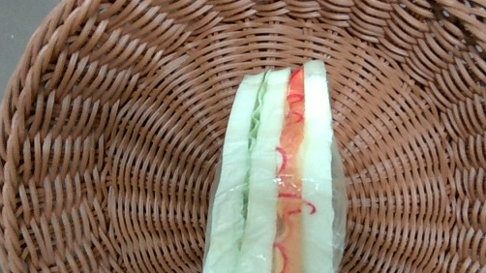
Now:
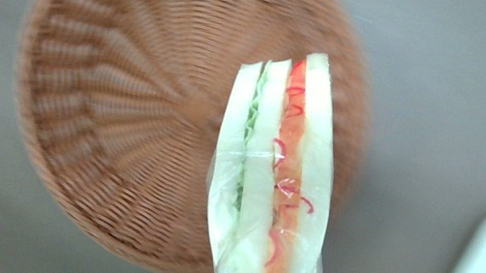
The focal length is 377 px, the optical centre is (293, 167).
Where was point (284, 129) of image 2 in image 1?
moved
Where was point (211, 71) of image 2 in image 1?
hidden
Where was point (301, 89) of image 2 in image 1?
moved
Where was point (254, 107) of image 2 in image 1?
moved
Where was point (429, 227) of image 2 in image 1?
out of view
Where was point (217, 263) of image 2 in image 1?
moved
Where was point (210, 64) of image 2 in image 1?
hidden
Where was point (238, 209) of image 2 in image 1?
moved
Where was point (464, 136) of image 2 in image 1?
out of view
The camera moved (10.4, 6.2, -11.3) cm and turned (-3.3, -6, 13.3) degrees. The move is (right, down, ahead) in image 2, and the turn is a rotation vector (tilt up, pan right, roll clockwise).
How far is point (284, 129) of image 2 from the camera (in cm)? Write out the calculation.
Match in image 1: it moved, so can't triangulate
Depth: about 17.0 cm
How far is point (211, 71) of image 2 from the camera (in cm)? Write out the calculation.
Match in image 1: hidden, so can't triangulate
Depth: about 33.8 cm
